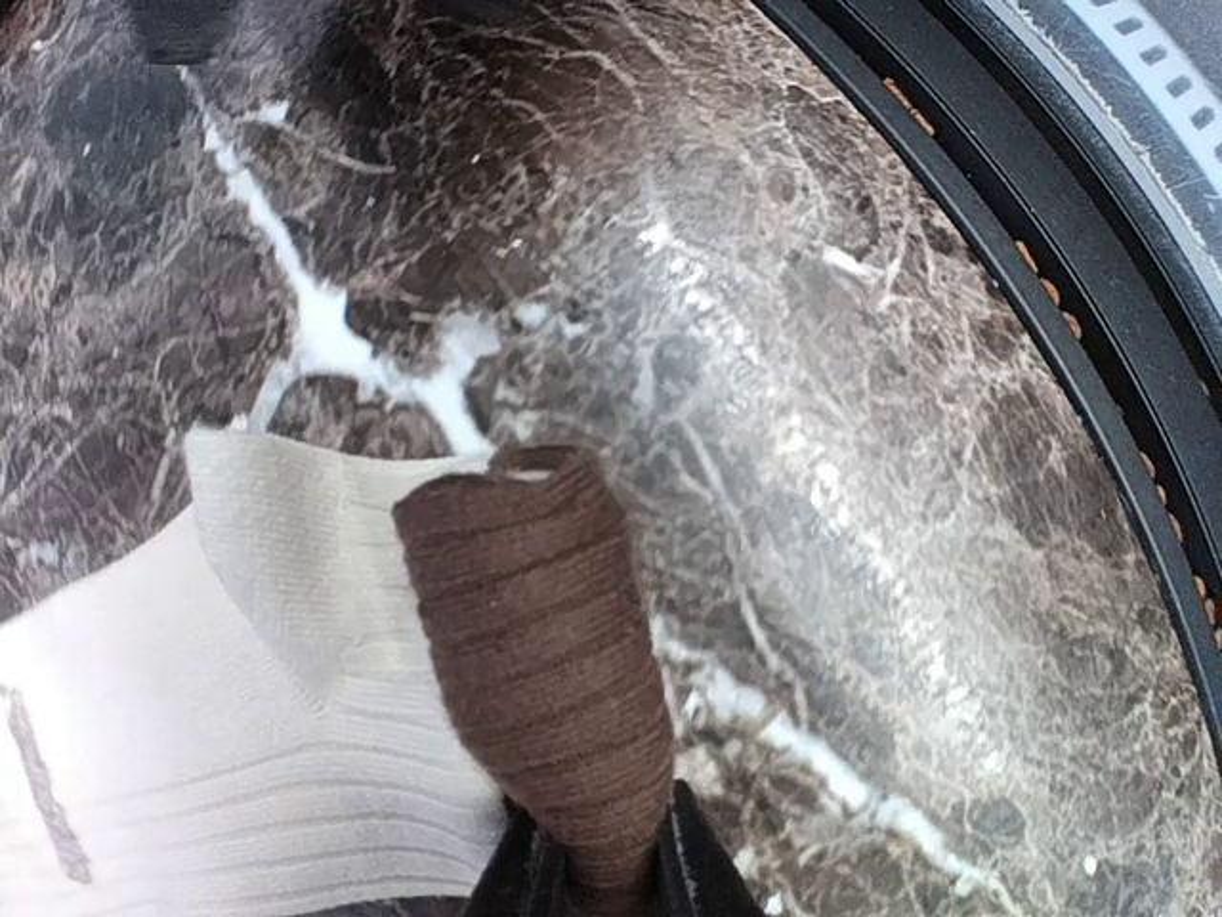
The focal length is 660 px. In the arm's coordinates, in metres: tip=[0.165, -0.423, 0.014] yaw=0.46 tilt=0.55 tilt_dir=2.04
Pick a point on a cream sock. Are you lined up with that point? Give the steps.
Cream sock: pixel (226, 696)
Where the gripper would land: (610, 797)
Gap right in the image ≈ -0.066 m
Gap up in the image ≈ 0.015 m
Image right, in the arm's axes = (cos(yaw), sin(yaw)) = (cos(0.46), sin(0.46)) = (0.896, 0.444)
Image up, in the arm's axes = (-sin(yaw), cos(yaw)) = (-0.444, 0.896)
Move = gap right · image right + gap up · image up = -0.066 · (0.896, 0.444) + 0.015 · (-0.444, 0.896) = (-0.066, -0.016) m
Target = tip + move = (0.165, -0.423) + (-0.066, -0.016) = (0.099, -0.439) m
Distance to move = √((-0.066)² + (-0.016)²) = 0.068 m
Lined up (within 0.02 m)? 0.068 ≥ 0.02, so no
